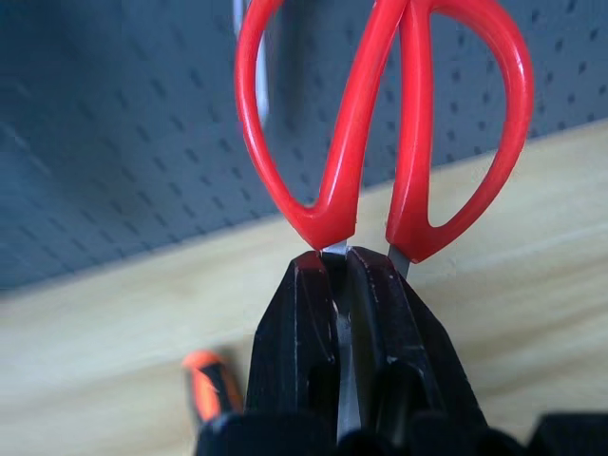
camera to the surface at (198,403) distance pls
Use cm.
21.7
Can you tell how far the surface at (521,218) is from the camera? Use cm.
26.5
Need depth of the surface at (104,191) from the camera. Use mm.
282
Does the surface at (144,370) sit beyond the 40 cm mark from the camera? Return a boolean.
false
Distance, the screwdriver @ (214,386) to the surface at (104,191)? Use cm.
16.9
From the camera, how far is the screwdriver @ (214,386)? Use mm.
219
